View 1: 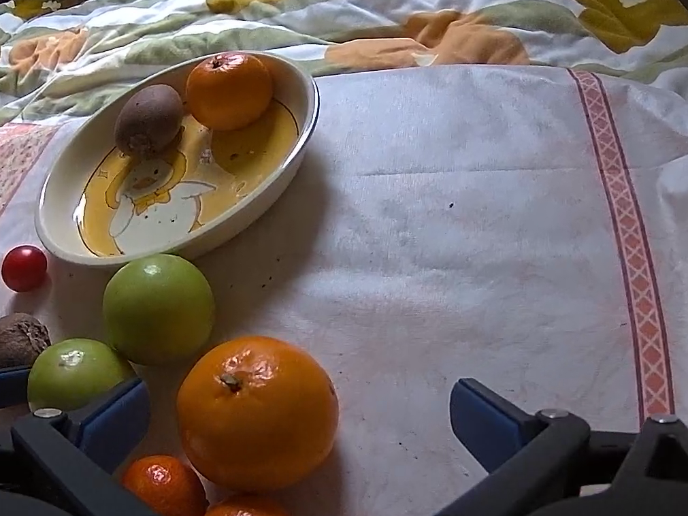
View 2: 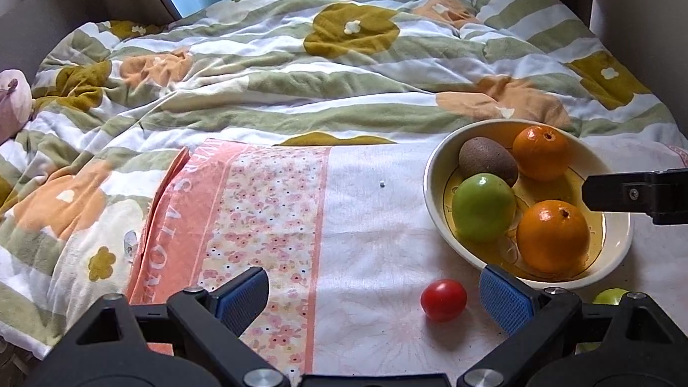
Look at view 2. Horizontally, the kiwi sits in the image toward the right.
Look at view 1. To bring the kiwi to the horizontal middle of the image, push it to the right.
